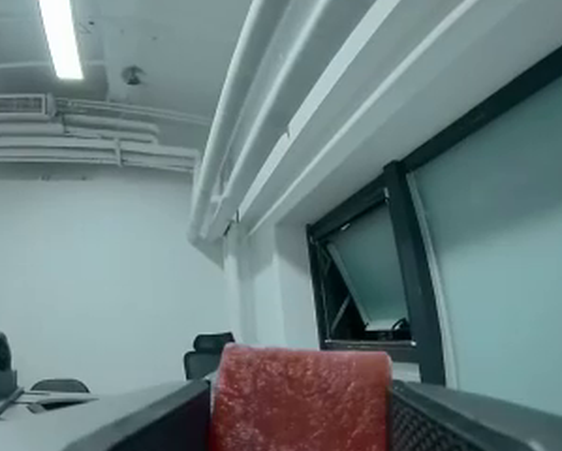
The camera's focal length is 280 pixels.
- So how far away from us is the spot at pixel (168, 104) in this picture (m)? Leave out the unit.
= 2.61
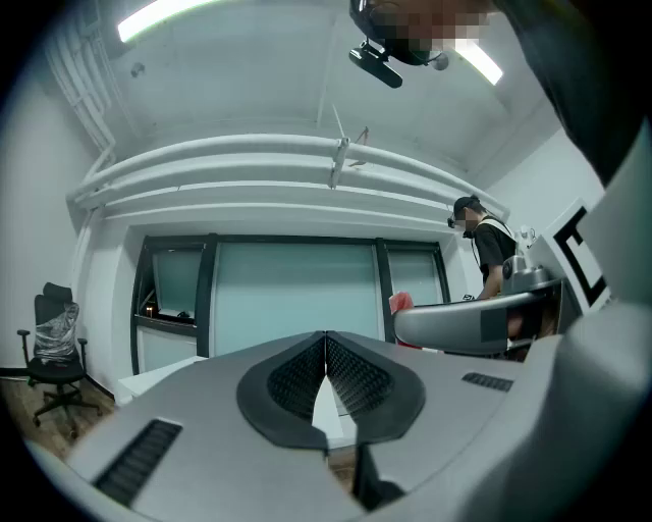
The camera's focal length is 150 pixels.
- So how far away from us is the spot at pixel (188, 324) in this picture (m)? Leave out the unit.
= 1.04
